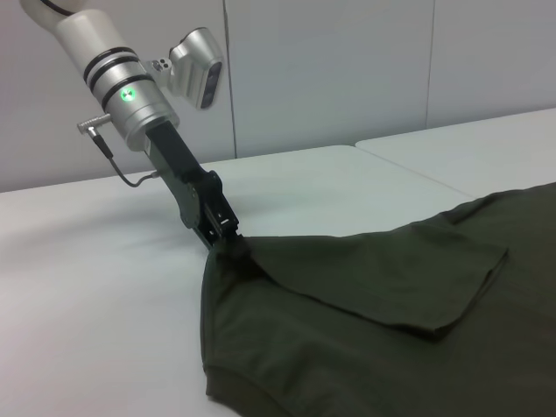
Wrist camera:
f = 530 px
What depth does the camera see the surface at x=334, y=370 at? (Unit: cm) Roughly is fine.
36 cm.
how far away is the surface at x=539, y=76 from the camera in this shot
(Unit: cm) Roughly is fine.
107 cm.
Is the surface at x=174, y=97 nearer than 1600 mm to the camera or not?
Yes.
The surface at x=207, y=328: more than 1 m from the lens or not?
No.
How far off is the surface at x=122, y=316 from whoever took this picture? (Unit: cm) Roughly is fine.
46 cm.
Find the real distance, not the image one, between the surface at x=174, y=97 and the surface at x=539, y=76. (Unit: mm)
732 mm.
